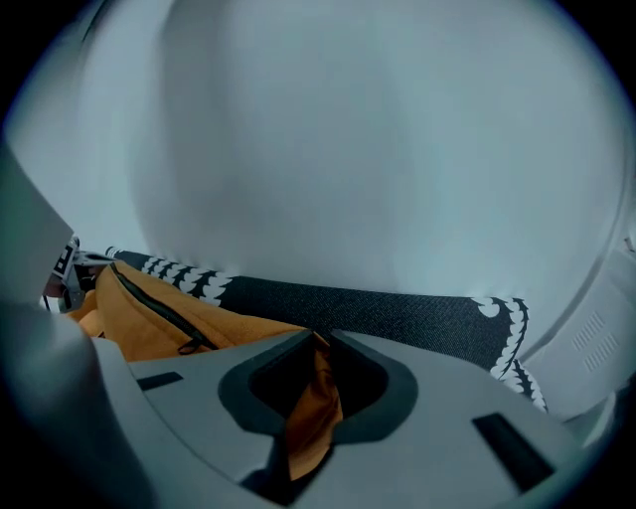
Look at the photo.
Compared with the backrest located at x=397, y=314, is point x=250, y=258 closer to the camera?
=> Nope
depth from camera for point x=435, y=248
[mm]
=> About 138 millimetres
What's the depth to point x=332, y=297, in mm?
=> About 174 millimetres
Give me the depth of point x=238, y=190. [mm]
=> About 152 millimetres
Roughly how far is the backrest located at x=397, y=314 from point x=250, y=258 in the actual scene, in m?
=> About 0.198 metres
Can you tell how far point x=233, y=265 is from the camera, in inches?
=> About 8.1 inches
